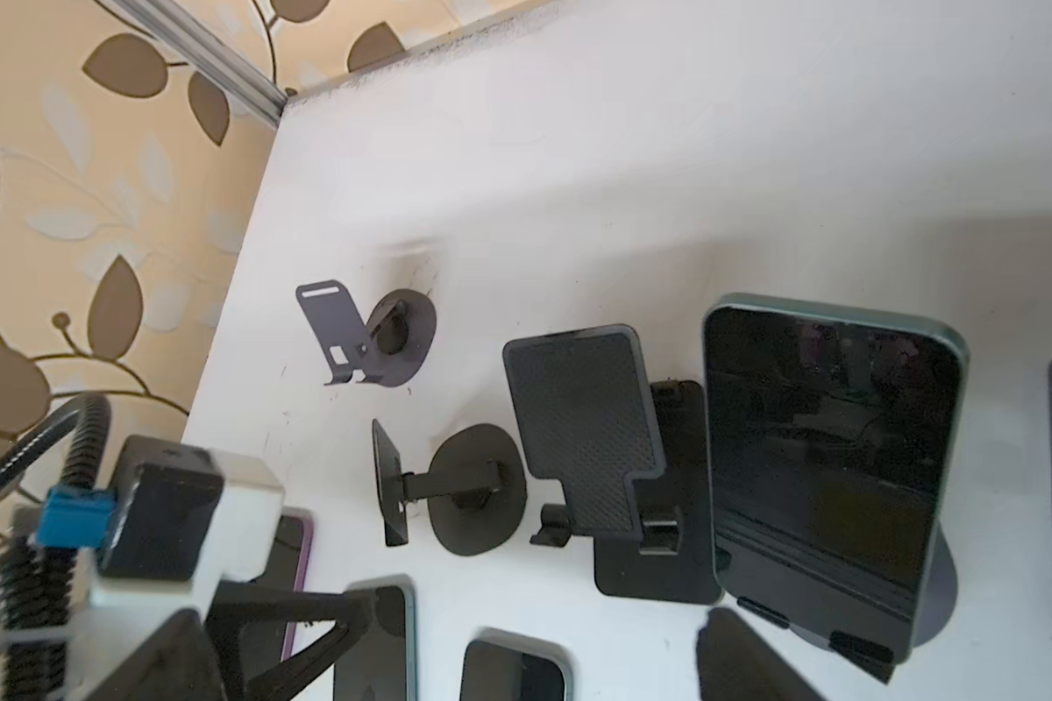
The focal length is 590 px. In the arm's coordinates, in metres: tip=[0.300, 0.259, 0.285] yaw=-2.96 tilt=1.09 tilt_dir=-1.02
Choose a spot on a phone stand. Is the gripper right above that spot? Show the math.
Phone stand: pixel (471, 485)
Going straight down, the gripper lands at: (763, 646)
Error right in the image ≈ -0.154 m
Error up in the image ≈ 0.091 m
Image right, in the arm's axes = (cos(yaw), sin(yaw)) = (cos(-2.96), sin(-2.96)) = (-0.984, -0.181)
Image up, in the arm's axes = (-sin(yaw), cos(yaw)) = (0.181, -0.984)
Move = error right * image right + error up * image up = -0.154 * (-0.984, -0.181) + 0.091 * (0.181, -0.984) = (0.168, -0.062) m
Goal = tip + move = (0.300, 0.259) + (0.168, -0.062) = (0.468, 0.197) m
Distance to move = sqrt(0.168^2 + (-0.062)^2) = 0.179 m
Lined up (within 0.02 m)? 0.179 >= 0.02, so no
